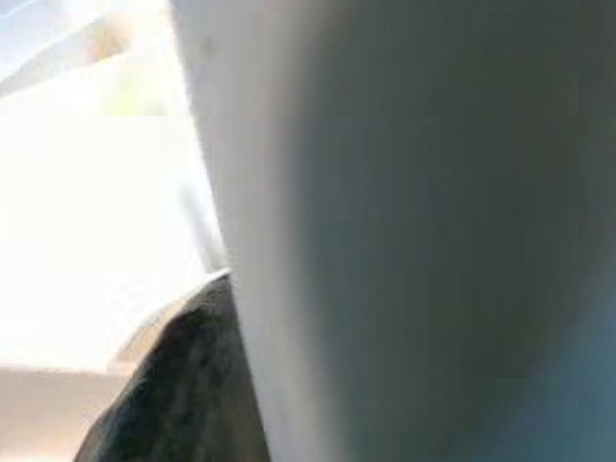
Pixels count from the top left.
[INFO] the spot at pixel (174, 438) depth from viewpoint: 0.061m
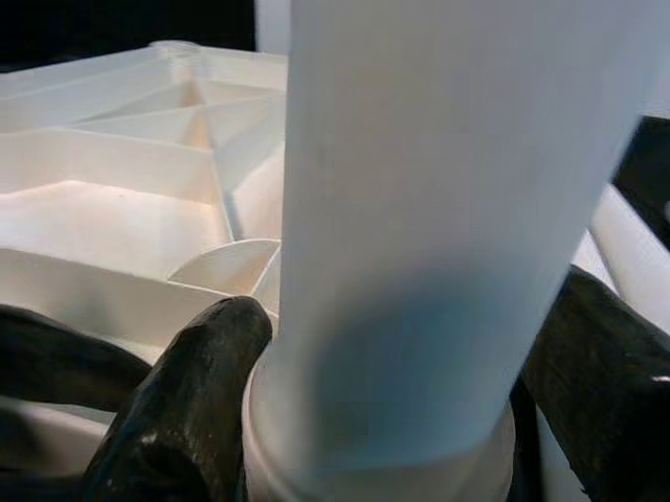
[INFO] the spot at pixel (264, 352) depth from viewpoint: 0.072m
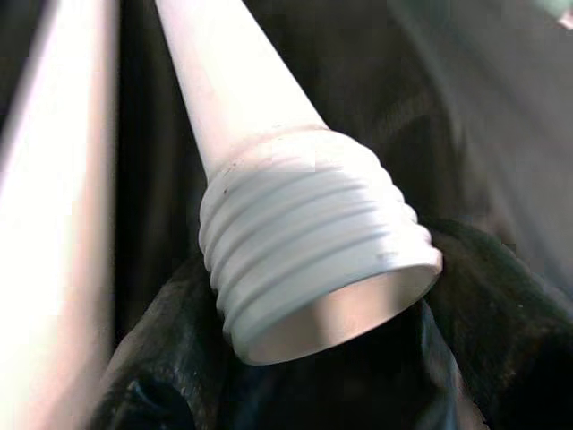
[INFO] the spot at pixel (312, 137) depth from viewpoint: 0.077m
